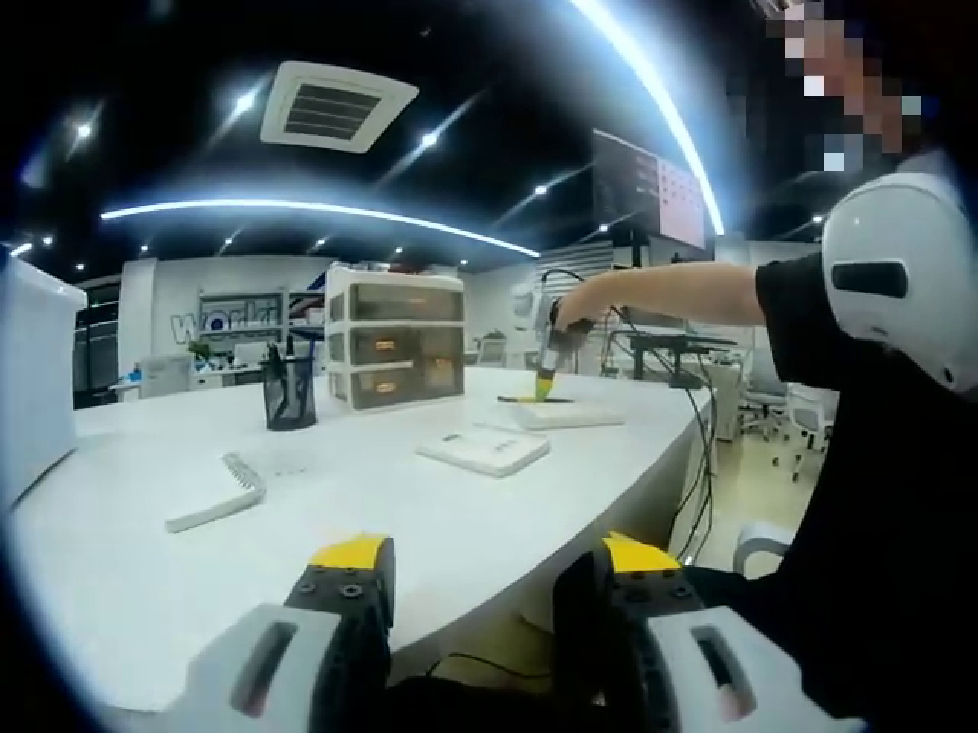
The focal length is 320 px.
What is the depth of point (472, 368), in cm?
126.5
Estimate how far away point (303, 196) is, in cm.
276.7
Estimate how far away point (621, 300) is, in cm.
44.5
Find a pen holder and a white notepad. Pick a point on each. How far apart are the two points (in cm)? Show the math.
Pen holder: pixel (286, 377), depth ≈ 36.9 cm
White notepad: pixel (494, 451), depth ≈ 28.7 cm
Offset in the image plane ≈ 28.9 cm
Depth offset = 36.9 - 28.7 = 8.2 cm
Straight-line distance = sqrt(offset in the image plane^2 + depth offset^2) = sqrt(28.9^2 + 8.2^2) = 30.0 cm
